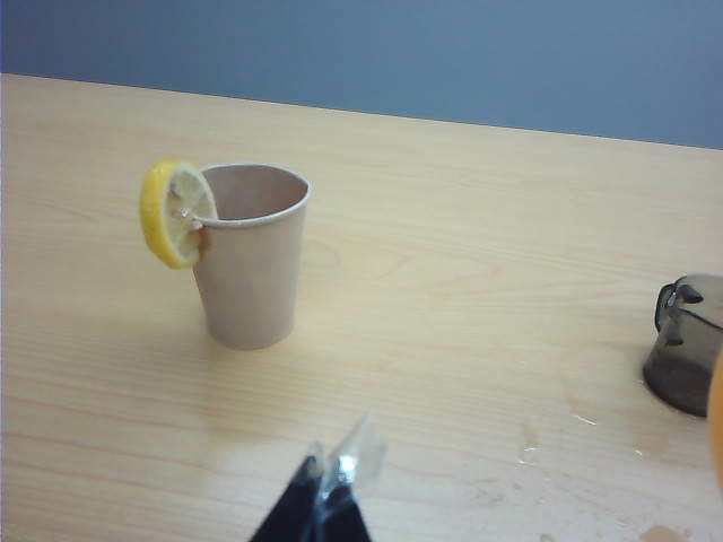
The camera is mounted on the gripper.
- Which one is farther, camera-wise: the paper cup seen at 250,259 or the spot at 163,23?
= spot at 163,23
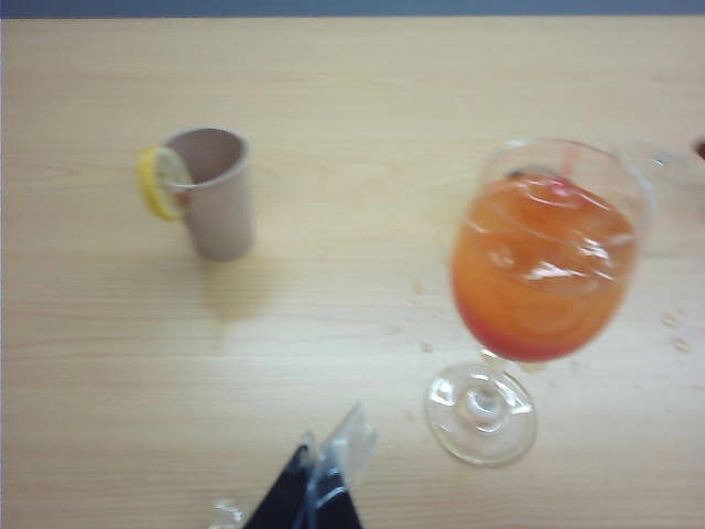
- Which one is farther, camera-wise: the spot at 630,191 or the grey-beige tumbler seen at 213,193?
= spot at 630,191
